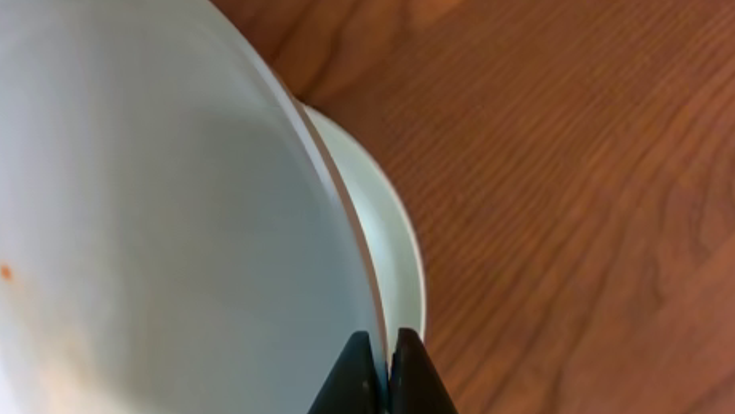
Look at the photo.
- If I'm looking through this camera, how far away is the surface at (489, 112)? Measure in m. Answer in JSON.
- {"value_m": 0.256}
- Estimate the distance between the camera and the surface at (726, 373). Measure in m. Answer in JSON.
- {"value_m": 0.243}
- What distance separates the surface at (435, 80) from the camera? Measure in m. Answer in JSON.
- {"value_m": 0.257}
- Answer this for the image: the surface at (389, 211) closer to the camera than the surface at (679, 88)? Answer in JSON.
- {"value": true}
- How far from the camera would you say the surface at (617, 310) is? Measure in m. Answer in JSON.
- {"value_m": 0.243}
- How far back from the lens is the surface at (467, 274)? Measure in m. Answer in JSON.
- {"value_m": 0.239}
